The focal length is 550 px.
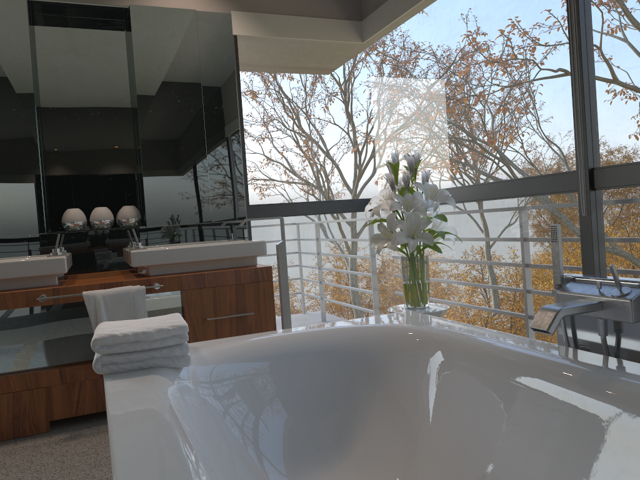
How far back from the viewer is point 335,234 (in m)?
6.46

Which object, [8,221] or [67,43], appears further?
[67,43]

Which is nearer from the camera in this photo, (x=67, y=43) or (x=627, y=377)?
(x=627, y=377)

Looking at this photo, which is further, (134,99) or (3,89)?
(134,99)

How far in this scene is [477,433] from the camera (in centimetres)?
172

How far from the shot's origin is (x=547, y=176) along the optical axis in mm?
2499

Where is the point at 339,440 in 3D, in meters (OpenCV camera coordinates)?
(0.07, 0.76, 2.04)

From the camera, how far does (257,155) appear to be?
6145 mm

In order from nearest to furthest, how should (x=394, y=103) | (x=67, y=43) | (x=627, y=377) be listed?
(x=627, y=377), (x=67, y=43), (x=394, y=103)

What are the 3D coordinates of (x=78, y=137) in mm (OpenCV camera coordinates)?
(-1486, -594, 3409)

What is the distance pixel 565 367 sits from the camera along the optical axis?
5.00ft

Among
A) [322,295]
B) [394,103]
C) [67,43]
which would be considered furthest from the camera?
[394,103]

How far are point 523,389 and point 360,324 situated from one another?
0.81 m

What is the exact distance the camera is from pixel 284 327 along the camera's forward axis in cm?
338

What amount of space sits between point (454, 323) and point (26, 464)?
189 cm

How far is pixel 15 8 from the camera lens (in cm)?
307

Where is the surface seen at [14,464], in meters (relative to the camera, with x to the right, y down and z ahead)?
(-1.30, 0.98, 2.36)

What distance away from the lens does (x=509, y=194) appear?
2733 mm

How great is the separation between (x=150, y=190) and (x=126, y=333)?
1726 millimetres

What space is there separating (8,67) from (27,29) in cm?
24

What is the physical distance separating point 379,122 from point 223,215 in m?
20.7

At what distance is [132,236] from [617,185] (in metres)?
2.56

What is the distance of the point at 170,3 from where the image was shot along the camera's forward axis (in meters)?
3.42
